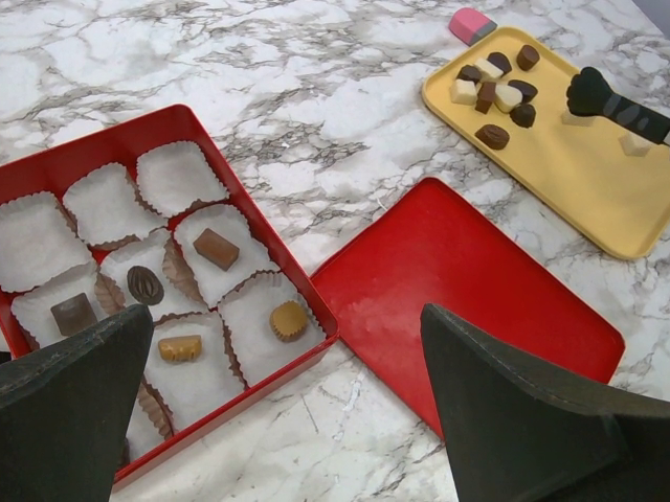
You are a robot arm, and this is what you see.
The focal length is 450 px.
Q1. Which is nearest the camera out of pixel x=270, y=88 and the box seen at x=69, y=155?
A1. box seen at x=69, y=155

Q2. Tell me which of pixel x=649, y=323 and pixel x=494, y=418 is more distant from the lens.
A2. pixel x=649, y=323

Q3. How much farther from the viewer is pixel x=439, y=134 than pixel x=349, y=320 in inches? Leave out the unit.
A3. 5.1

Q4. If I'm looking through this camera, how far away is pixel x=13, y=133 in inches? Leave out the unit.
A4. 16.2

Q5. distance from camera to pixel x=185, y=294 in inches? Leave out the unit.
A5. 14.2

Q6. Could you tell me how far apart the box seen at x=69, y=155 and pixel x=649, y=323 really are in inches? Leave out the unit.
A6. 22.2

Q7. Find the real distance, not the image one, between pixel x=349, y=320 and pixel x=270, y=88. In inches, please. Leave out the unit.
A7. 11.0

